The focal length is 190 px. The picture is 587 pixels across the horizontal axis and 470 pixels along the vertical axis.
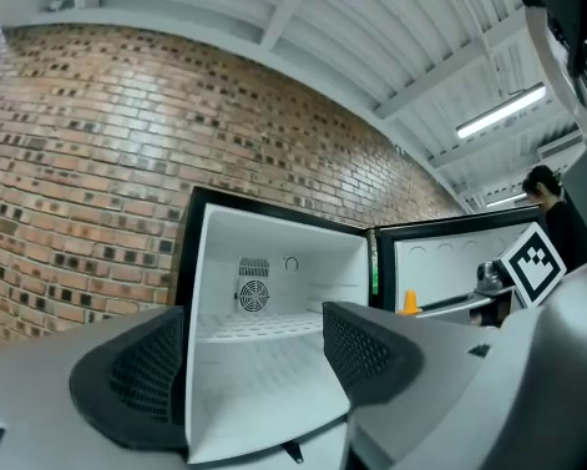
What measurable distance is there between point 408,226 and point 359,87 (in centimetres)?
208.7

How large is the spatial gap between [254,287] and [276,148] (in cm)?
76.4

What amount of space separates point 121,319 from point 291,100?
4.641 feet

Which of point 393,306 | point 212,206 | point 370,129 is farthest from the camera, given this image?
point 370,129

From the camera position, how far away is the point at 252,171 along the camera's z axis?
845mm

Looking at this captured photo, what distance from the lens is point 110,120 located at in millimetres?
470

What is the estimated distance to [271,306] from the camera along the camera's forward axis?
50.9cm

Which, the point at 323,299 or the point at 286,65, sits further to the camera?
the point at 286,65

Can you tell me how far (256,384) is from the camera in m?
0.46

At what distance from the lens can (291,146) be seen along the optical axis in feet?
3.34

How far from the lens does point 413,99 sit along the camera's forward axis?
5.342 feet

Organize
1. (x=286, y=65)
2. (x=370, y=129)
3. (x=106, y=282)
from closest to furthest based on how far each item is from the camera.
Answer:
(x=106, y=282), (x=286, y=65), (x=370, y=129)

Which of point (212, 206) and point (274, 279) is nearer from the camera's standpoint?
point (212, 206)

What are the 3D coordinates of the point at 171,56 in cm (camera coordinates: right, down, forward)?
(-64.9, -101.8, 63.8)

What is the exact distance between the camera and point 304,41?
1.19 meters

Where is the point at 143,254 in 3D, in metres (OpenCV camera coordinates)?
(-0.528, 0.087, 0.544)

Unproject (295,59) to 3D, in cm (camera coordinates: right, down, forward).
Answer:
(9.9, -154.7, 127.6)

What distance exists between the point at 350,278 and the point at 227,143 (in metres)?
0.77

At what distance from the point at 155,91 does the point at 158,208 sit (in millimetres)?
616

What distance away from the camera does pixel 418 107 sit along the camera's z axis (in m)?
1.84

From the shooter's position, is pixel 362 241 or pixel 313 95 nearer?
pixel 362 241

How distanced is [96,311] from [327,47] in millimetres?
2381

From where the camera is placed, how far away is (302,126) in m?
1.11
